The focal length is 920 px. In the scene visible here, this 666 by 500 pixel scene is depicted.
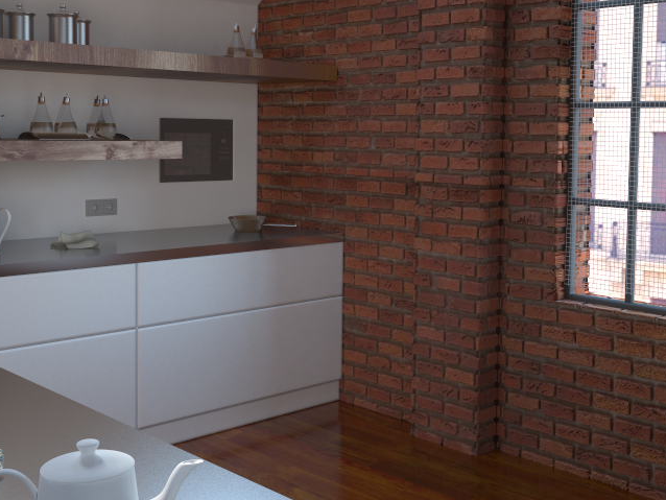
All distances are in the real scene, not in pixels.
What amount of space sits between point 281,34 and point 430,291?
1743 millimetres

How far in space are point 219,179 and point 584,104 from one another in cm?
212

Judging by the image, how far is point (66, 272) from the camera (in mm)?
3692

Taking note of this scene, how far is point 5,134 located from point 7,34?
1.89 feet

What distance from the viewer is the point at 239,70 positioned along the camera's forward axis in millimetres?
4203

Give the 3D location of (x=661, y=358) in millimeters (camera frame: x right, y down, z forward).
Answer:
(1235, 409, 3427)

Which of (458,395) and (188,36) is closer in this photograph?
(458,395)

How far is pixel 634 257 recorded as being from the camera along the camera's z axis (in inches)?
141

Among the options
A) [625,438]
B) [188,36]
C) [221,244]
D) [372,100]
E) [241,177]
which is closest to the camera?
[625,438]

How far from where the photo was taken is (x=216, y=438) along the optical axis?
421 cm

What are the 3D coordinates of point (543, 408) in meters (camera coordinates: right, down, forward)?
(0.88, 0.66, 3.85)

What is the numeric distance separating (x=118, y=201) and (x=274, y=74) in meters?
1.01

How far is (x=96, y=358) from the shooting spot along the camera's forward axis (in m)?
3.82

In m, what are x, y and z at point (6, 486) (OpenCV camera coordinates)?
(-0.43, 0.31, 1.28)

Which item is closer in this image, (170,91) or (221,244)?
(221,244)

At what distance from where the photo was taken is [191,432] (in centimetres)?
420

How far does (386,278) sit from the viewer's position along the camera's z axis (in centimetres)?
449

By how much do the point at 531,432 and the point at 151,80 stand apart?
8.23 feet

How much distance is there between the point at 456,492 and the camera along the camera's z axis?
359 centimetres

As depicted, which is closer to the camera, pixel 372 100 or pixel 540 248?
pixel 540 248

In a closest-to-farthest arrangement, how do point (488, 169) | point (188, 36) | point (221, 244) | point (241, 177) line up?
point (488, 169)
point (221, 244)
point (188, 36)
point (241, 177)

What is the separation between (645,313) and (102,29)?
9.26ft

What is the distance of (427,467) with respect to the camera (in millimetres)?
3853
